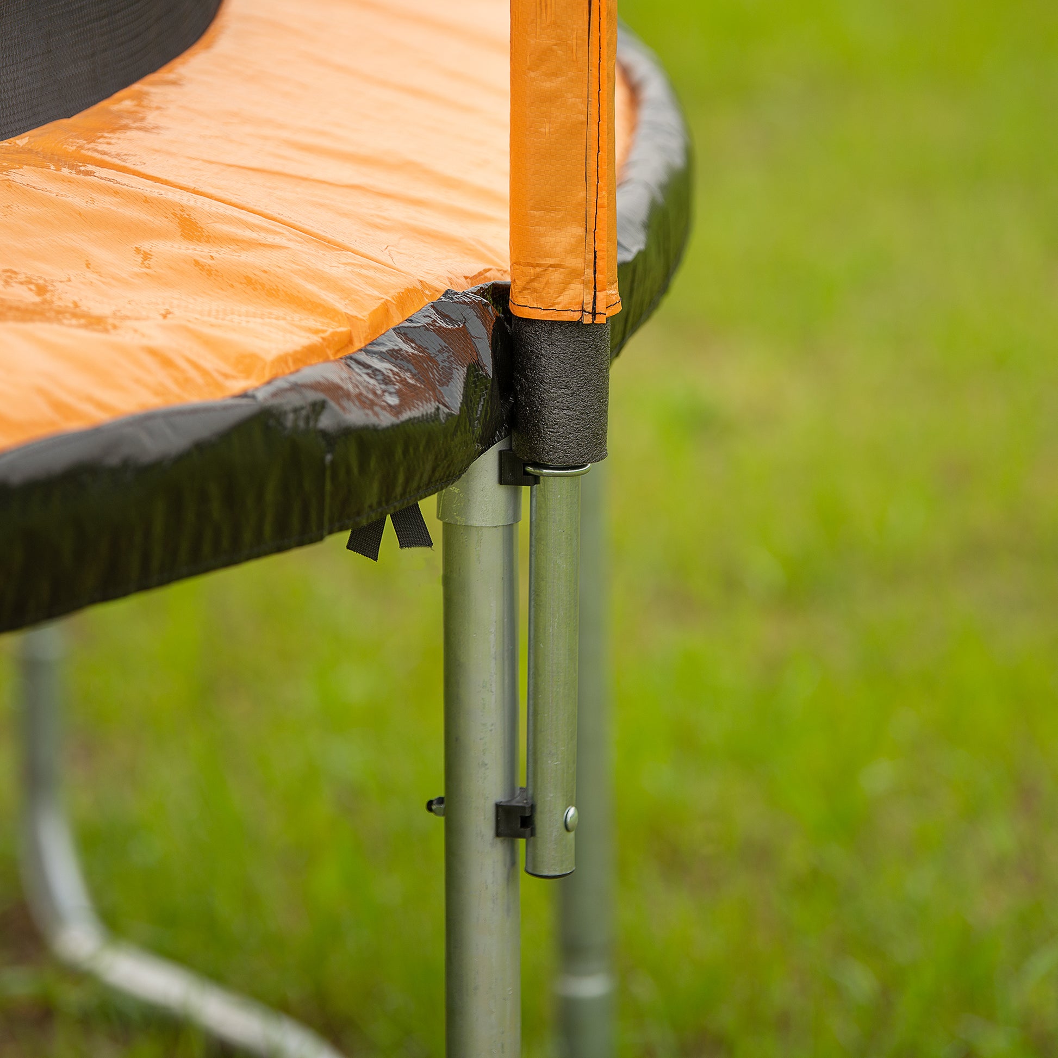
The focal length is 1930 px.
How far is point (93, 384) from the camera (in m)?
0.838
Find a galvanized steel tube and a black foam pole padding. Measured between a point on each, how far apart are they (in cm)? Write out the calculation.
Galvanized steel tube: pixel (551, 666), depth ≈ 100.5 cm
Black foam pole padding: pixel (561, 391), depth ≈ 96.8 cm
Gap in the image plane ≈ 14.0 cm
Depth gap = 100.5 − 96.8 = 3.7 cm
Straight-line distance = √(gap in the image plane² + depth gap²) = √(14.0² + 3.7²) = 14.5 cm
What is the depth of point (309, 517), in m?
0.888
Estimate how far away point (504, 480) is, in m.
1.011
